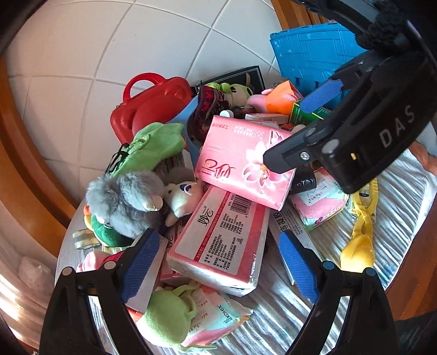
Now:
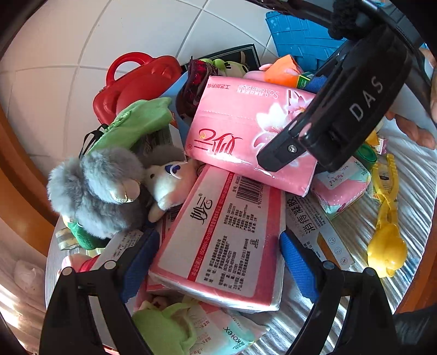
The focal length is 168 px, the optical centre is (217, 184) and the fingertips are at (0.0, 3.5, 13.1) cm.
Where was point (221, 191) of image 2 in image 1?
[220, 205]
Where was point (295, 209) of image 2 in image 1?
[279, 221]
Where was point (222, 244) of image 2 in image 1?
[218, 240]
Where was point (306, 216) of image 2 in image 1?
[287, 226]
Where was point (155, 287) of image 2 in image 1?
[167, 276]
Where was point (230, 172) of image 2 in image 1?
[227, 191]
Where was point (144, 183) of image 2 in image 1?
[164, 197]
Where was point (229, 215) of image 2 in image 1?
[223, 221]
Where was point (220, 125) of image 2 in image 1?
[220, 157]
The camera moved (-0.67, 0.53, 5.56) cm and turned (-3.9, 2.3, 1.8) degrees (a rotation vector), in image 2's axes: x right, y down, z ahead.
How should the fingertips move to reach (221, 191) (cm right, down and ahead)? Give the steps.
In image 1: (220, 205)
Lens distortion: small
Corrected for the turn = (220, 205) rotated by (3.9, -2.3, -1.8) degrees = (214, 193)
Shift in x = 214 - 221 = -7 px, too small to triangulate
Estimated depth ~ 12.8 cm
Right of the camera = (x - centre x) * depth / focal length = (221 - 217) * 12.8 / 168 = 0.3 cm
Down from the camera = (y - centre y) * depth / focal length = (191 - 184) * 12.8 / 168 = 0.5 cm
Offset = (right, down, depth) - fingertips = (0.3, 0.5, 12.8) - (0.0, 3.5, 13.1) = (0.3, -3.0, -0.3) cm
Between the fingers? no
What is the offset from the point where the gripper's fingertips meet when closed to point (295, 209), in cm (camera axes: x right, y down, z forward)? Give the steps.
In image 1: (279, 221)
Lens distortion: too large to triangulate
Estimated depth ~ 16.8 cm
Right of the camera ~ 8.5 cm
Down from the camera ~ 2.7 cm
Offset = (right, down, depth) - fingertips = (8.5, 2.7, 16.8) - (0.0, 3.5, 13.1) = (8.5, -0.8, 3.7) cm
Between the fingers? no
